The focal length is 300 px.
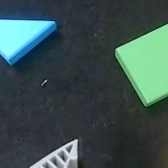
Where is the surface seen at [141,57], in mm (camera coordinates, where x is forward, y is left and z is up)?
(159, -30, 14)

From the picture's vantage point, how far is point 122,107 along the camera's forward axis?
0.16 meters

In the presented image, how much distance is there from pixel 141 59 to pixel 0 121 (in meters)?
0.08

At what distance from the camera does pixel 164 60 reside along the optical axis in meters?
0.16

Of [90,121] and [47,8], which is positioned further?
[47,8]

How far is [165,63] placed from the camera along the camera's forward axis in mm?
158

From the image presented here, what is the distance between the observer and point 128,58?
16.0cm

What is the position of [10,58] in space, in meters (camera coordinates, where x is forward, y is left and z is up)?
(0.163, 0.039, 0.013)

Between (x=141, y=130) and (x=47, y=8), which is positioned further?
(x=47, y=8)

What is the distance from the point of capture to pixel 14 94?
16.5cm

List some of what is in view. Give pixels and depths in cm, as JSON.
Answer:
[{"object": "pale blue triangle", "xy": [14, 36], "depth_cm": 16.7}, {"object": "smooth green square", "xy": [159, 63], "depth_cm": 15.8}]

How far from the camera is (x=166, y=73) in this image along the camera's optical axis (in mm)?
156

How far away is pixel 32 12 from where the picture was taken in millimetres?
180

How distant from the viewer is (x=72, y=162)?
4.55 inches

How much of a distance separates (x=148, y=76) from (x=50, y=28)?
0.198 ft
